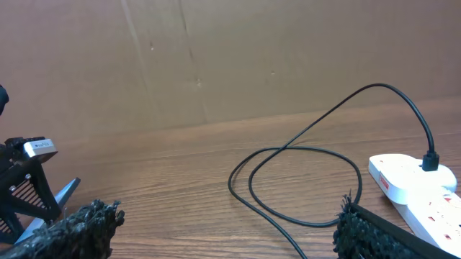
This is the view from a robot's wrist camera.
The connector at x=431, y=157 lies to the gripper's right.
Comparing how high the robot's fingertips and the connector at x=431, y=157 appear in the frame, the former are lower.
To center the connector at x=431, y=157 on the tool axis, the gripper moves 23.0 cm right and 6.9 cm down.
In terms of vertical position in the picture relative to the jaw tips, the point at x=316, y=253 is further down.
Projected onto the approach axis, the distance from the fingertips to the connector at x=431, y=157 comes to 15.6 cm.
